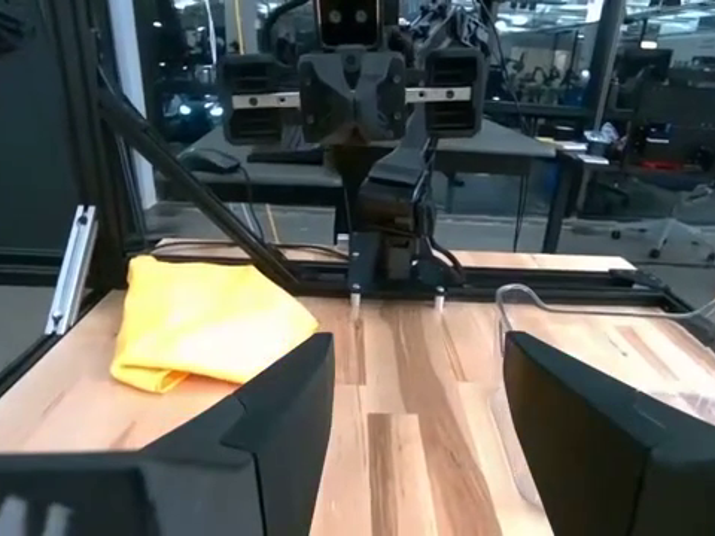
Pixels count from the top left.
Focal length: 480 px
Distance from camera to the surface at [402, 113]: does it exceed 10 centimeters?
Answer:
Yep
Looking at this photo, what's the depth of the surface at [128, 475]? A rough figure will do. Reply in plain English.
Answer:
Its depth is about 4 centimeters.
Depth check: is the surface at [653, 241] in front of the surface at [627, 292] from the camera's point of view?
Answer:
Nope
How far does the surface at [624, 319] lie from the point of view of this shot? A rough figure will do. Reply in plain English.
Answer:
The depth is 60 centimeters.
